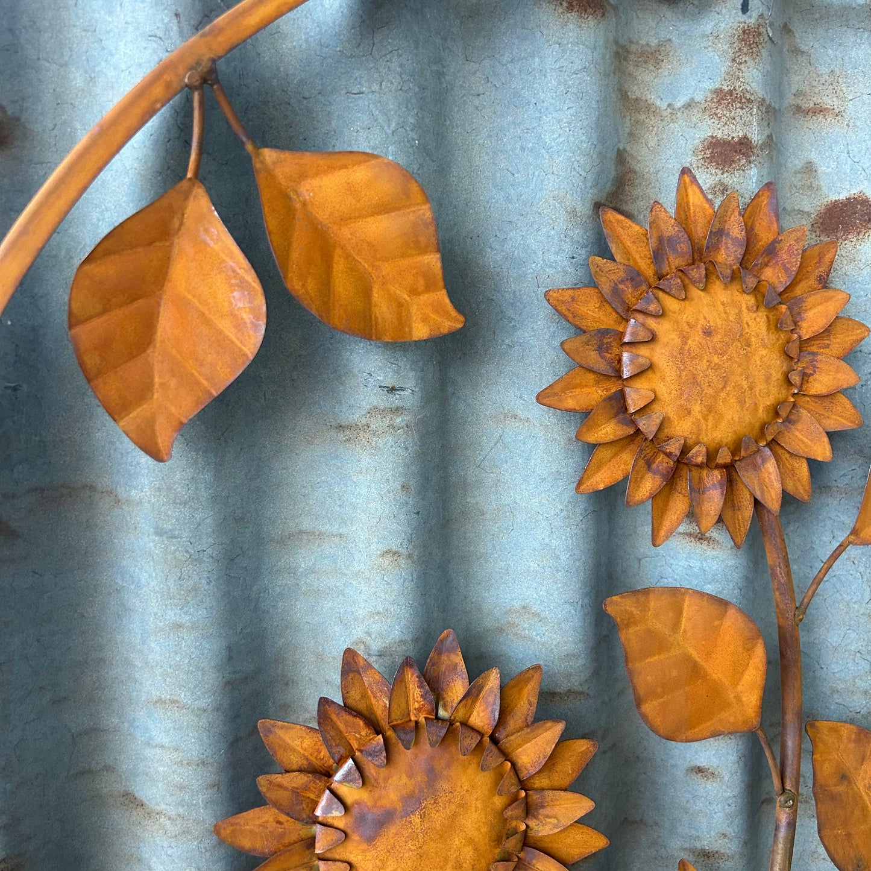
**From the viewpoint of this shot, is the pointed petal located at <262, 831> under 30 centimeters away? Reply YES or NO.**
NO

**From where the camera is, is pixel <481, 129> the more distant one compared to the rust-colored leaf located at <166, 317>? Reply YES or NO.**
YES

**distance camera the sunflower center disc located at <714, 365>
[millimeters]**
~492 millimeters

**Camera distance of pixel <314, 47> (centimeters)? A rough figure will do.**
~48 centimeters

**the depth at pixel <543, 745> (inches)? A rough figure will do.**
~19 inches

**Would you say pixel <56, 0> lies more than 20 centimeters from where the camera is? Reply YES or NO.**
YES

